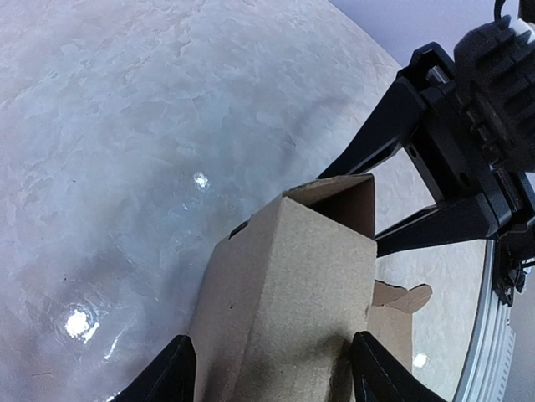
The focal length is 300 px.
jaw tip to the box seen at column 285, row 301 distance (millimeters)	20
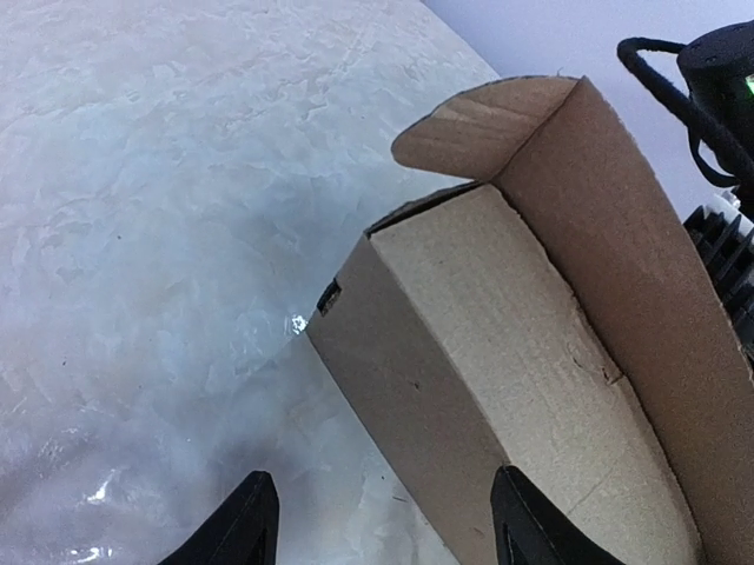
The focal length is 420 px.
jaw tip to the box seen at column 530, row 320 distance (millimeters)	71
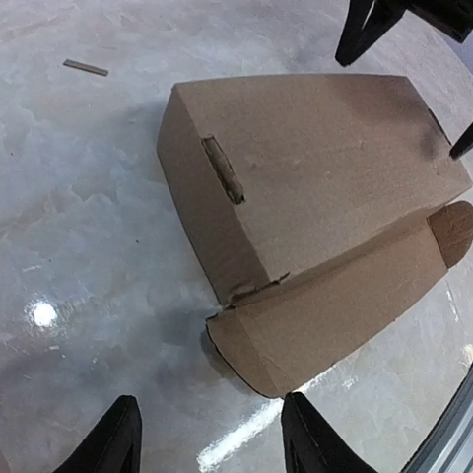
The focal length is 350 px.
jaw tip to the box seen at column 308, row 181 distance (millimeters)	94
